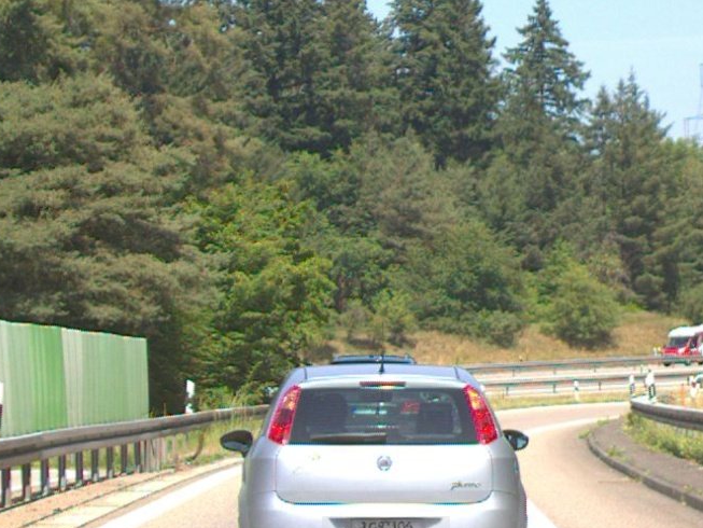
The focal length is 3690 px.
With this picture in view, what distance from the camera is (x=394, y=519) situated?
1984 cm

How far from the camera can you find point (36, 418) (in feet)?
119

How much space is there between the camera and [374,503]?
19.9 m

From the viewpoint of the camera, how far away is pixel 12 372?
3516cm
